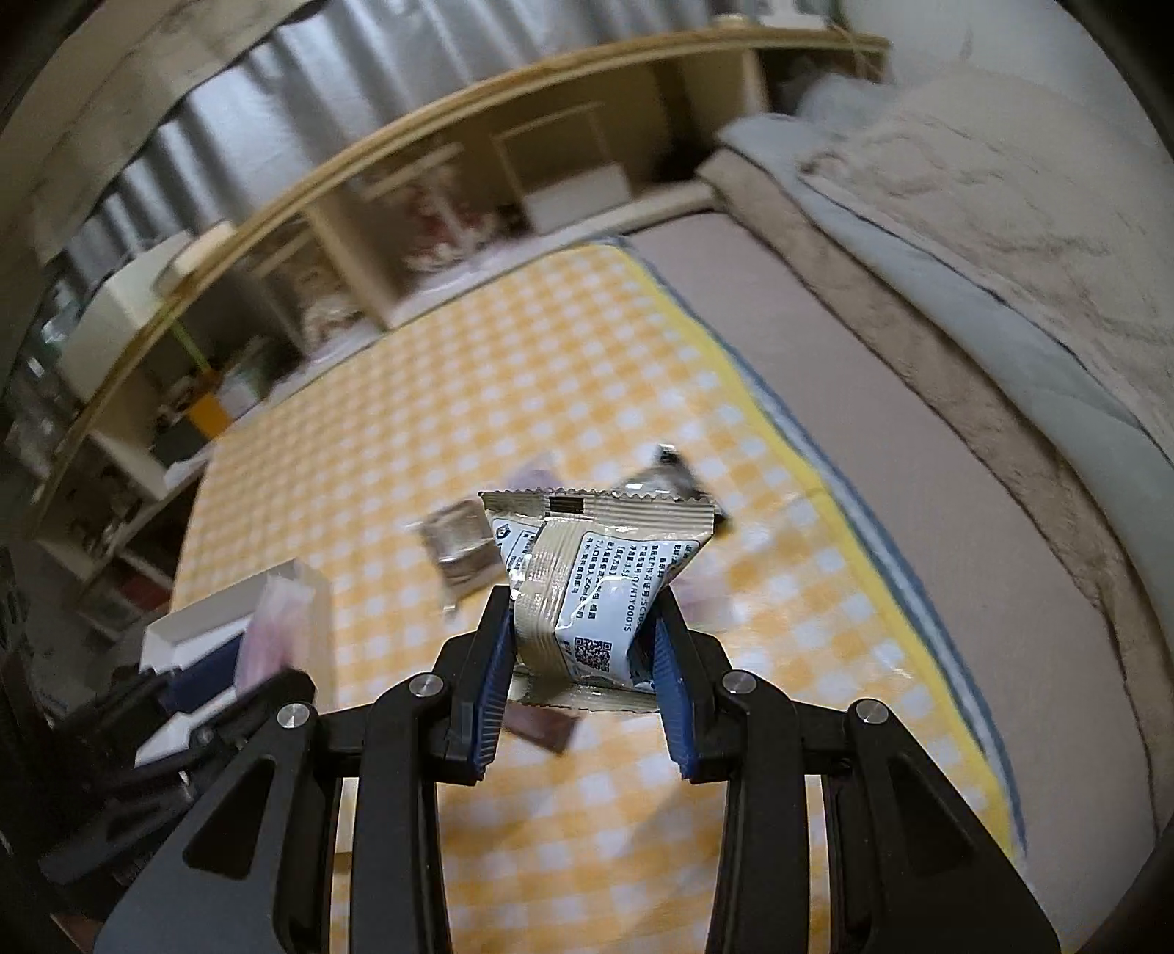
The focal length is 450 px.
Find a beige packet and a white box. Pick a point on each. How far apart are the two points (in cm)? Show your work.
Beige packet: pixel (601, 555), depth ≈ 11.5 cm
White box: pixel (202, 627), depth ≈ 38.4 cm
Difference in the image plane ≈ 48.9 cm
Depth difference = 38.4 − 11.5 = 26.9 cm
Distance = √(difference in the image plane² + depth difference²) = √(48.9² + 26.9²) = 55.8 cm
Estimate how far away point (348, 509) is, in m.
0.45
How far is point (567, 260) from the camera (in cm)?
56.5
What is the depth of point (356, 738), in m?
0.07
